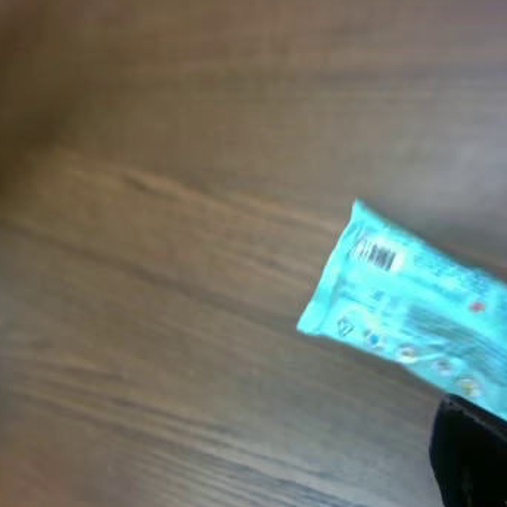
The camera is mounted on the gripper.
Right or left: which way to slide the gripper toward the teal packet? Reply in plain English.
My answer: right.
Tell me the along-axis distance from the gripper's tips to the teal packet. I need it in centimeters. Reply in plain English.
Around 15.5 cm forward.
